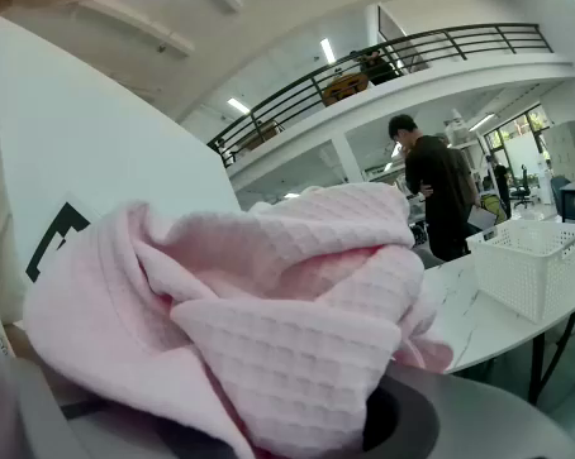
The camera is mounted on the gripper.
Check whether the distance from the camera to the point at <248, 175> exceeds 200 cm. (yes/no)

yes

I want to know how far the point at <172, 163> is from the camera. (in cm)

115.5 cm

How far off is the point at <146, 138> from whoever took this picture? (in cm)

100.6 cm

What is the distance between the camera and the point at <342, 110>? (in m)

2.827 m

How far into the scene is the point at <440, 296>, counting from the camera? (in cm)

63.1 cm

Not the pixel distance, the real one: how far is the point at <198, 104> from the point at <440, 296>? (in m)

6.030 m

